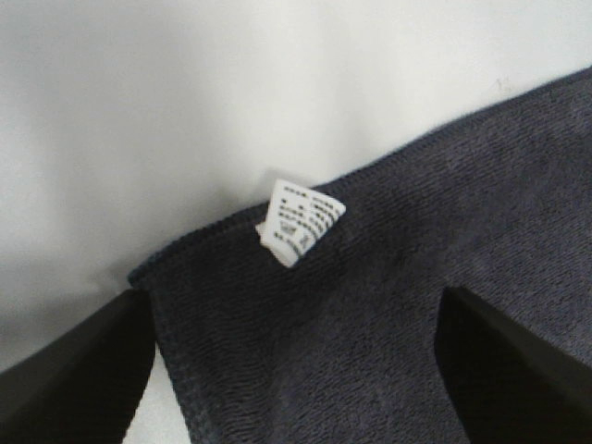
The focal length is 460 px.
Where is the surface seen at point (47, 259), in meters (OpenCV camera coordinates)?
(-0.060, 0.014, 0.113)

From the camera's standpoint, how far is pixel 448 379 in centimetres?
11.4

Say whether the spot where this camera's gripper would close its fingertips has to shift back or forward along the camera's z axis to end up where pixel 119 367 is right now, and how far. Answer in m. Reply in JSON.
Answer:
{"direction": "back", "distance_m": 0.022}

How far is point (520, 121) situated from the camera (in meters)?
0.163

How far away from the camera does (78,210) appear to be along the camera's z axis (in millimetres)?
114

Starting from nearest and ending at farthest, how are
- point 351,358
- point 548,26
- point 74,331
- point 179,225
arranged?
point 74,331 < point 179,225 < point 351,358 < point 548,26

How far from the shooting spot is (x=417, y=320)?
0.501 ft

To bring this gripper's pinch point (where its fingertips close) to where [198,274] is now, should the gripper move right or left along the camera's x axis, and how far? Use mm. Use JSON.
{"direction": "left", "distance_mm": 26}

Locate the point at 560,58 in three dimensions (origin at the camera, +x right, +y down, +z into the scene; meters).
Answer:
(0.098, -0.053, 0.169)

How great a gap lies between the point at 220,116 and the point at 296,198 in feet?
0.102

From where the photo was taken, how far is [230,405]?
0.128 meters

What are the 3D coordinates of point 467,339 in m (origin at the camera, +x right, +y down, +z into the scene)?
(0.039, 0.031, 0.103)

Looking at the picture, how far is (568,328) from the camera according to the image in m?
0.181

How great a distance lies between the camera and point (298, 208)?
0.432ft

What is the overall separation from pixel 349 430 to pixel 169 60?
124mm

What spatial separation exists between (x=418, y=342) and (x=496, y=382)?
0.063 metres

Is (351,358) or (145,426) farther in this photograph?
(351,358)

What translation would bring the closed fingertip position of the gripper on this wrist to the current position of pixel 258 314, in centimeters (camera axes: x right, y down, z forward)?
(-1.0, 0.1, 1.1)

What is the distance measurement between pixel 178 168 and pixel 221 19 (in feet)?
0.137

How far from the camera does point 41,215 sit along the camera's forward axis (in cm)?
11.1

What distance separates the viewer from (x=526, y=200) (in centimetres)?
16.7

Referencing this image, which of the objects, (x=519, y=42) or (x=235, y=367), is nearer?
(x=235, y=367)

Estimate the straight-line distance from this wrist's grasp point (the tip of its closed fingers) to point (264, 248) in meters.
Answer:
0.023

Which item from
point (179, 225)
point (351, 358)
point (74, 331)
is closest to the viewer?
point (74, 331)

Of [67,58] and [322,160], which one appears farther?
[322,160]

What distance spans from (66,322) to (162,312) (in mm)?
23
